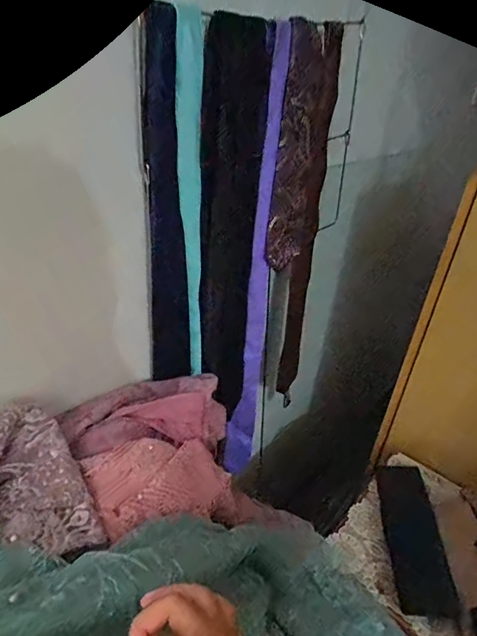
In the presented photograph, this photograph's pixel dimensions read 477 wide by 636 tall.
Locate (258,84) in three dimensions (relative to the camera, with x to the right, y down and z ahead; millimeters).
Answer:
(26, -309, 570)

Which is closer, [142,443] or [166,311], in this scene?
[142,443]

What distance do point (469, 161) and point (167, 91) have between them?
1.456ft

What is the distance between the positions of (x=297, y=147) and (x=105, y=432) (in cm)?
48.1

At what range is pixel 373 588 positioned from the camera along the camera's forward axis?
27.21 inches

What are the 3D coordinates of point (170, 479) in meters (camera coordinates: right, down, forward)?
(-0.078, 0.185, 0.493)

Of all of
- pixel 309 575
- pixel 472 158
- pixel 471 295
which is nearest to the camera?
pixel 309 575

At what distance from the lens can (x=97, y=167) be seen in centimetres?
49.9

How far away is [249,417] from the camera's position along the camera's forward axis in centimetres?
90.5

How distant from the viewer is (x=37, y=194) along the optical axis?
0.51 metres

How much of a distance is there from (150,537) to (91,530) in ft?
0.28

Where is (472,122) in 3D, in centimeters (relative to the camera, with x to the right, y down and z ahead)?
(30.7, -25.8, 56.7)

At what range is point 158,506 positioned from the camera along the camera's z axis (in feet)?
1.54

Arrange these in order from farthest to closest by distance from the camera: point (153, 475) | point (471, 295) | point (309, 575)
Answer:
point (471, 295), point (309, 575), point (153, 475)

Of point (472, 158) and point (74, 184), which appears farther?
point (472, 158)

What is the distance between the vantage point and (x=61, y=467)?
18.16 inches

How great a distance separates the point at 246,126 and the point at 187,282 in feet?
0.76

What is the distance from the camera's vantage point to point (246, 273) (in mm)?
713

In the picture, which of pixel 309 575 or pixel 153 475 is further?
pixel 309 575

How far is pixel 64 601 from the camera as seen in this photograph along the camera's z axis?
316 millimetres

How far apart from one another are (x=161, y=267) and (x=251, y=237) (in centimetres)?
18.2

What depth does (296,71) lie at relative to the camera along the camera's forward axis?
0.59 metres

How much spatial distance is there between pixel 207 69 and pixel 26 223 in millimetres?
291
